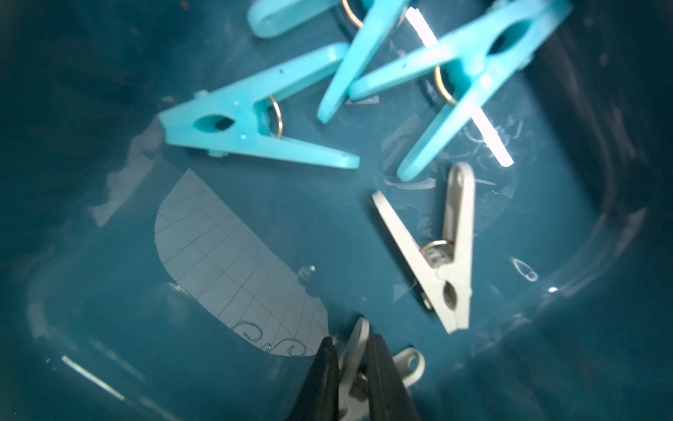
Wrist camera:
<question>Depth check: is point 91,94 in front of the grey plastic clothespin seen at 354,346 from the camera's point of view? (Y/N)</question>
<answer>Y.</answer>
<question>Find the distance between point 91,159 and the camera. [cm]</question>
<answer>7.5 centimeters.</answer>
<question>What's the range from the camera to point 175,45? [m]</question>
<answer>0.066 meters.</answer>
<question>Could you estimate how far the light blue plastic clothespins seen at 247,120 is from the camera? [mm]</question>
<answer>68 millimeters.</answer>
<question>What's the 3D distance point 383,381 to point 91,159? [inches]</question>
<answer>4.4 inches.</answer>
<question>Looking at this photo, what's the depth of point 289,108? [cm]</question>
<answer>7.2 centimeters.</answer>
